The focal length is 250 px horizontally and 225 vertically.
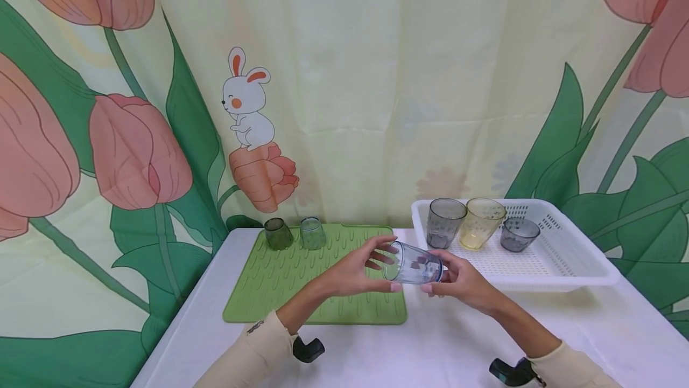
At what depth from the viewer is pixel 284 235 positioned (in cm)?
71.5

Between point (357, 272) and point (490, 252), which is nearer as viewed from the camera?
point (357, 272)

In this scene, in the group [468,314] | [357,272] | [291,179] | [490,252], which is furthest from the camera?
[291,179]

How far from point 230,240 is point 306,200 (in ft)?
0.865

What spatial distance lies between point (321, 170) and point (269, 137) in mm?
168

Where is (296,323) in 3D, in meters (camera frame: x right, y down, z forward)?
(-0.068, 0.215, 0.380)

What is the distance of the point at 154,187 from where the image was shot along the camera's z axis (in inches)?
22.83

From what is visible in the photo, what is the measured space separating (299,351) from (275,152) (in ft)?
1.689

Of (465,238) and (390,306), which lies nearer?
(390,306)

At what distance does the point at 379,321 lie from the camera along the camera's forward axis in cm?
52.1

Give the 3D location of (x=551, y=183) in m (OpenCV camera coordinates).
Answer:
(0.563, -0.032, 0.672)

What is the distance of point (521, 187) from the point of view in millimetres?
696

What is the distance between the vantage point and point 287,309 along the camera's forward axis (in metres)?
0.382

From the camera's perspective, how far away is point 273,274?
2.100 ft

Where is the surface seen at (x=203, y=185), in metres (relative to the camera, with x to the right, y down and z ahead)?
(-0.405, -0.029, 0.742)

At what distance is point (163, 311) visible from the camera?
56.1 centimetres

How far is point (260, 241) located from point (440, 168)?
569mm

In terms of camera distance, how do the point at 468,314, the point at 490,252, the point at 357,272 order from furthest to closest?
the point at 490,252
the point at 468,314
the point at 357,272

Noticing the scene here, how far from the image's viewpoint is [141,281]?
0.526m

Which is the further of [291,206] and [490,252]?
[291,206]

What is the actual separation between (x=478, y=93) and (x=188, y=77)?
0.661 meters

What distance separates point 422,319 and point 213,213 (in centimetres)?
63.3

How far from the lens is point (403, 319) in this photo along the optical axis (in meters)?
0.522
